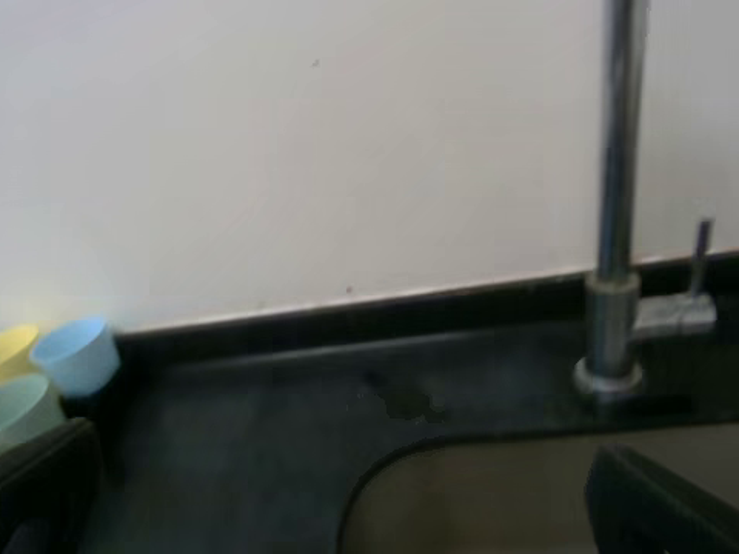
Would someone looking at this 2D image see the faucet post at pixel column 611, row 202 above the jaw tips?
Yes.
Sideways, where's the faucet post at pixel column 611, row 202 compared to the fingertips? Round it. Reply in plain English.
Maybe 0.18 meters right.
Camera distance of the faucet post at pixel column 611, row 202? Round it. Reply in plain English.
Maybe 0.35 meters.
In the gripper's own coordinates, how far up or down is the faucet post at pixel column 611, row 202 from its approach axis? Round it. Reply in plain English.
It's 0.04 meters down in the gripper's frame.
